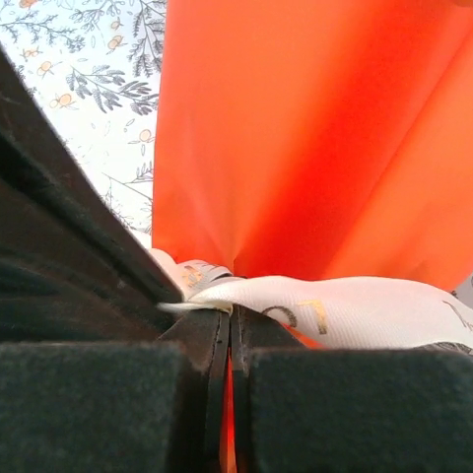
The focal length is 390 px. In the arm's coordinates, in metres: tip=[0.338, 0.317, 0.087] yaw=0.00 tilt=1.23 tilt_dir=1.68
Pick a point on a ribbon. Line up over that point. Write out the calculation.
Ribbon: pixel (364, 310)
Where the gripper would land: (273, 312)
Error right in the picture ≈ 0.047 m
Error up in the picture ≈ -0.017 m
Picture right, in the arm's axes = (cos(yaw), sin(yaw)) = (cos(0.00), sin(0.00)) = (1.000, 0.000)
Picture up, in the arm's axes = (-sin(yaw), cos(yaw)) = (0.000, 1.000)
Move = error right × picture right + error up × picture up = 0.047 × (1.000, 0.000) + (-0.017) × (0.000, 1.000) = (0.047, -0.017) m
Target = tip + move = (0.338, 0.317) + (0.047, -0.017) = (0.385, 0.300) m
Length of the move = √(0.047² + (-0.017)²) = 0.050 m
Lined up before moving (within 0.02 m)? 0.050 ≥ 0.02, so no
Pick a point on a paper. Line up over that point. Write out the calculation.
Paper: pixel (344, 138)
Where the gripper would land: (273, 312)
Error right in the picture ≈ 0.047 m
Error up in the picture ≈ 0.059 m
Picture right, in the arm's axes = (cos(yaw), sin(yaw)) = (cos(0.00), sin(0.00)) = (1.000, 0.000)
Picture up, in the arm's axes = (-sin(yaw), cos(yaw)) = (0.000, 1.000)
Move = error right × picture right + error up × picture up = 0.047 × (1.000, 0.000) + 0.059 × (0.000, 1.000) = (0.047, 0.059) m
Target = tip + move = (0.338, 0.317) + (0.047, 0.059) = (0.385, 0.376) m
Length of the move = √(0.047² + 0.059²) = 0.075 m
Lined up before moving (within 0.02 m)? 0.075 ≥ 0.02, so no
